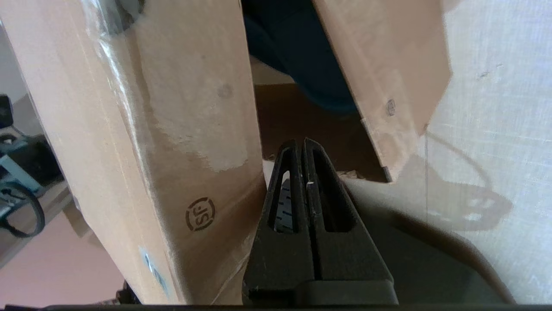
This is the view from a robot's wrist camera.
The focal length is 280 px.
Distance from camera: which is greater, point (442,23) or point (468,267)?
Point (468,267).
Report the depth value at point (457,37).
20.1 cm.
Depth estimate for point (391,245), please.
43.6 cm.
